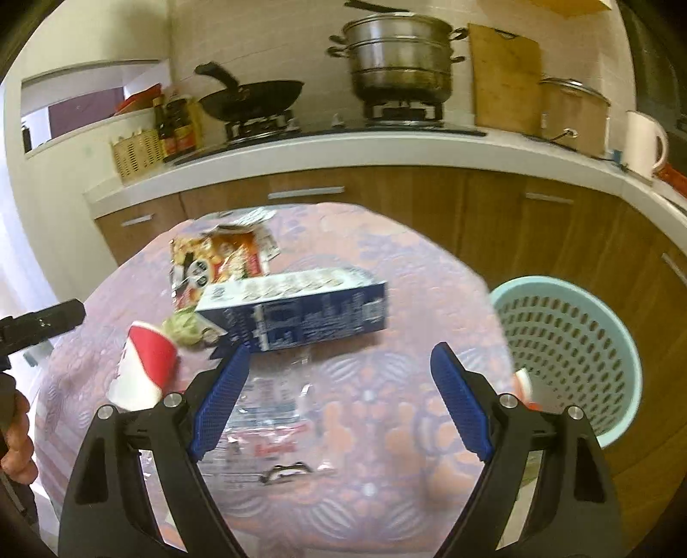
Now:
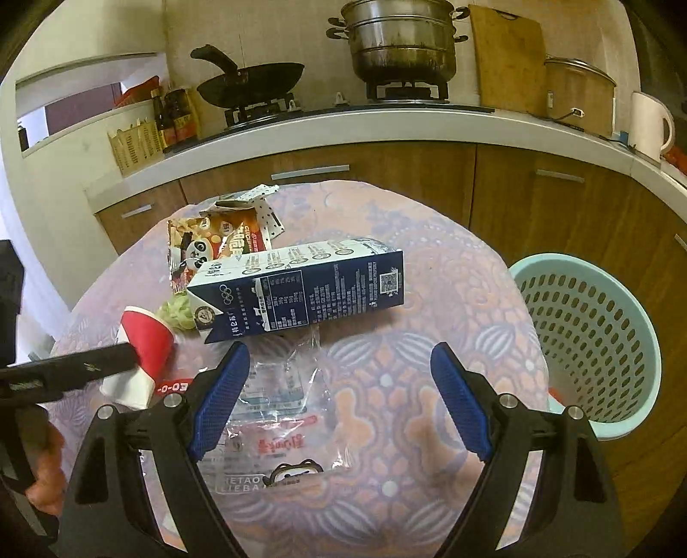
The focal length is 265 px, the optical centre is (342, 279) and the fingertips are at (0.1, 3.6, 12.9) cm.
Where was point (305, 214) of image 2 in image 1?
[299, 237]
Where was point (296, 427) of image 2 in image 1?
[289, 434]
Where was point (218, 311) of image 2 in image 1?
[222, 332]
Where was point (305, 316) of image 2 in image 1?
[299, 338]
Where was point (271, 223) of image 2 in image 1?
[268, 245]
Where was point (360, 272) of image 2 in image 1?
[347, 301]
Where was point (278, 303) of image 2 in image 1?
[275, 327]
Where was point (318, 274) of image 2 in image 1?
[311, 303]
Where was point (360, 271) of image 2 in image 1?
[347, 300]
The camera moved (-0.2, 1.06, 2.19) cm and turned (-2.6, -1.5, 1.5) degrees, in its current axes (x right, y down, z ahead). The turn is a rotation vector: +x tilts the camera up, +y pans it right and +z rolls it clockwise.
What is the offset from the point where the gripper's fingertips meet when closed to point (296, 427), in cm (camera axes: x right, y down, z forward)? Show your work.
Same point in image 1: (289, 434)
Lens distortion: too large to triangulate
Estimated depth ≈ 13.5 cm
Right of the camera ≈ -2.7 cm
Down from the camera ≈ 8.6 cm
Offset = (right, down, depth) - fingertips = (-2.7, 8.6, 13.5) - (0.1, 3.6, 12.9) = (-2.8, 5.0, 0.6) cm
Between the fingers? no
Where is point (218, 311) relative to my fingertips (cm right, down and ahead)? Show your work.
Same point in image 1: (222, 332)
Lens distortion: small
Corrected for the turn = (222, 332) rotated by (2.6, 1.5, -1.5) degrees = (232, 322)
Shift in x = 232 - 218 = 14 px
Pixels from centre = 232 - 342 = -110 px
Depth = (focal length * move right - pixels from centre * move ahead) / shift = (265 * (-0.2) - (-110) * 2.19) / 14 = (-53 - (-240.9)) / 14 = 187.9 / 14 = 13.4 cm
Right of the camera ≈ -6.8 cm
Down from the camera ≈ 1.7 cm
Offset = (right, down, depth) - fingertips = (-6.8, 1.7, 13.4) - (0.1, 3.6, 12.9) = (-6.9, -1.9, 0.5) cm
Between the fingers? no
